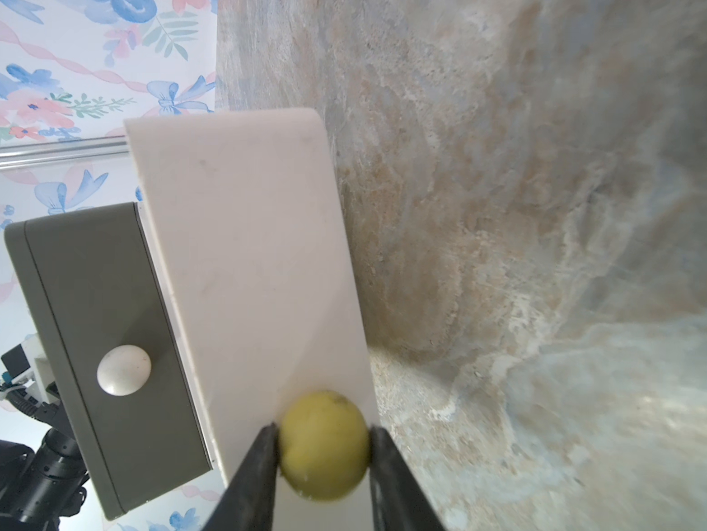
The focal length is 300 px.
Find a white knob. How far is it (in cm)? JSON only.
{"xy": [122, 371], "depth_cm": 19.3}
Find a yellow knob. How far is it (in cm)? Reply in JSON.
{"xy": [324, 452], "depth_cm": 7.9}
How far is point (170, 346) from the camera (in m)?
0.22
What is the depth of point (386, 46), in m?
0.17
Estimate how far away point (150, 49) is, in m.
0.53
